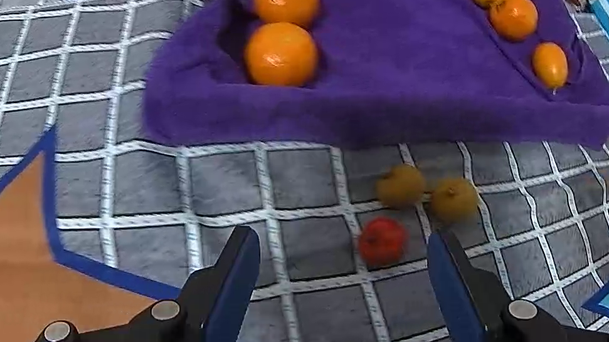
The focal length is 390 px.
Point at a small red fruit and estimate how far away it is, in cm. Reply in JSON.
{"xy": [382, 240], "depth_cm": 17.7}
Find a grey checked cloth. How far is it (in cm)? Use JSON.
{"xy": [100, 91], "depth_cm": 18.8}
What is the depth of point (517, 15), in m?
0.29
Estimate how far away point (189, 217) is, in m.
0.17
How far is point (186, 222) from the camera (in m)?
0.17
